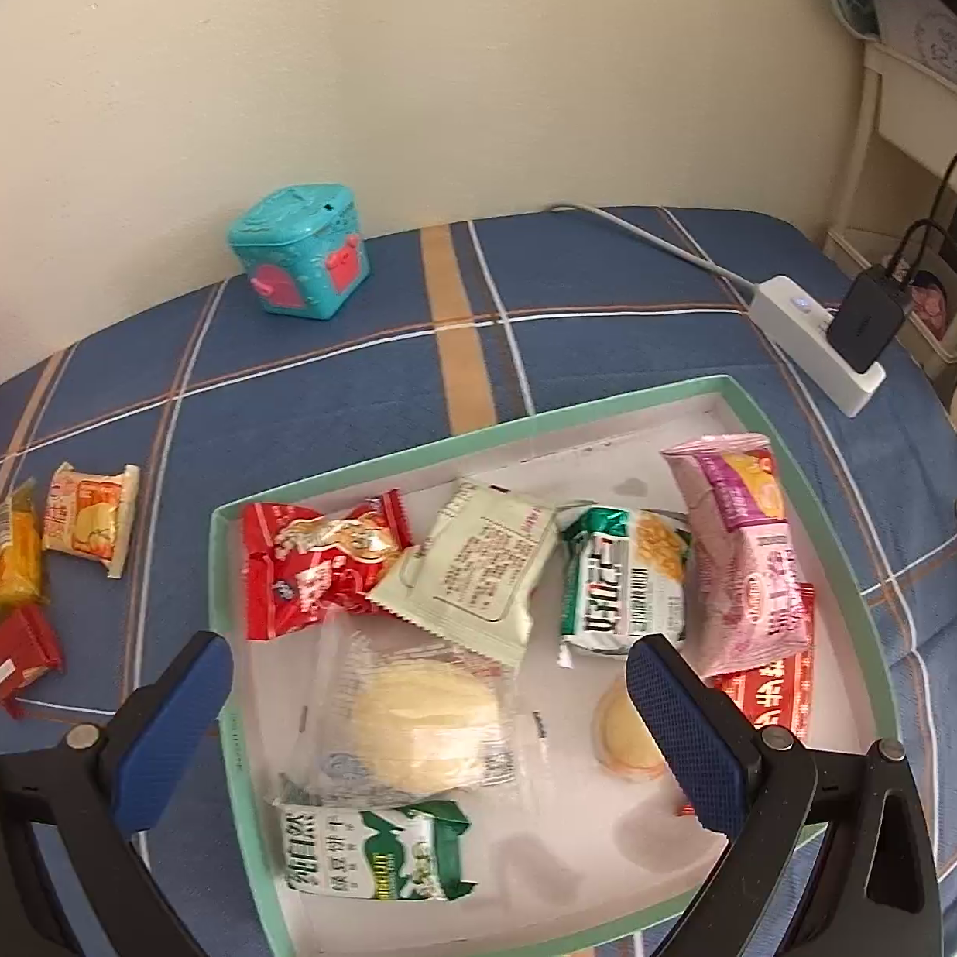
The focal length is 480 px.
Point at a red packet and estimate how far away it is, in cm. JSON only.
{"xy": [306, 564], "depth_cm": 18.8}
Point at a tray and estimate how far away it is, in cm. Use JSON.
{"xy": [599, 860], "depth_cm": 14.8}
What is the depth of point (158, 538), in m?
0.260
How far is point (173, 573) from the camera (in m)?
0.248
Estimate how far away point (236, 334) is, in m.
0.347
